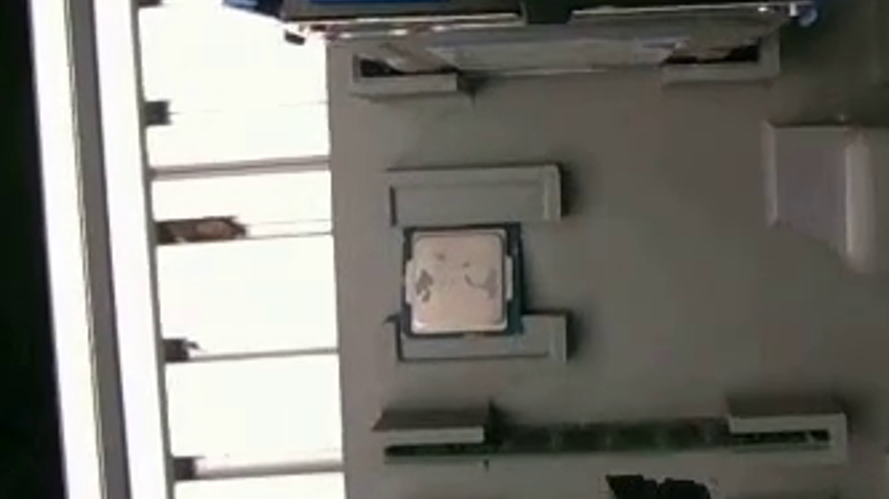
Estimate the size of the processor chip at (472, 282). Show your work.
Real size ≈ 3.3 cm
Endpoints: (407, 282), (511, 282)
Size in the image = 511 - 407 = 104 px
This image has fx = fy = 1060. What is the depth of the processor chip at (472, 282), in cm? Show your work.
Distance = focal length * real size / size in the image = 1060 * 3.3 / 104 = 33.6 cm
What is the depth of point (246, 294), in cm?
35.1
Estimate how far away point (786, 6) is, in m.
0.198
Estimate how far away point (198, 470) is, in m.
0.352
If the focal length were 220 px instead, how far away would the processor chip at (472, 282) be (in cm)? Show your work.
Distance = focal length * real size / size in the image = 220 * 3.3 / 104 = 7.0 cm
